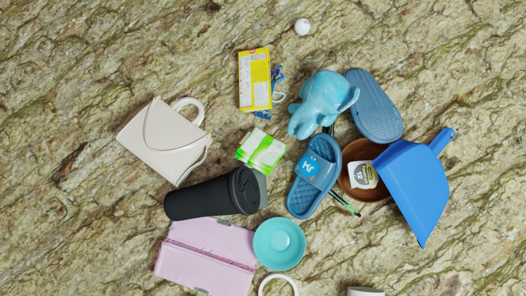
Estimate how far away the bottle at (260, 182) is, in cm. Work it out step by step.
Edges: (246, 164), (262, 209)
True size across the line of sight ≈ 11.4 cm
Size in the image = √((262 − 246)² + (209 − 164)²) = 48 px
Focal length ≈ 380 px
Distance = focal length × true size / size in the image = 380 × 11.4 / 48 = 90.2 cm
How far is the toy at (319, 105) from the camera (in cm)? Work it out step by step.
Edges: (287, 133), (346, 79)
True size across the line of sight ≈ 18.3 cm
Size in the image = √((346 − 287)² + (133 − 79)²) = 80 px
Distance = focal length × true size / size in the image = 380 × 18.3 / 80 = 86.9 cm
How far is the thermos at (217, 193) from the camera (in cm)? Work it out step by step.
Edges: (163, 199), (260, 191)
True size across the line of sight ≈ 21.7 cm
Size in the image = √((260 − 163)² + (199 − 191)²) = 97 px
Distance = focal length × true size / size in the image = 380 × 21.7 / 97 = 85.0 cm
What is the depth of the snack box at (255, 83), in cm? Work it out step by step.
Edges: (252, 49), (255, 111)
True size across the line of sight ≈ 15.0 cm
Size in the image = √((255 − 252)² + (111 − 49)²) = 62 px
Distance = focal length × true size / size in the image = 380 × 15.0 / 62 = 91.9 cm
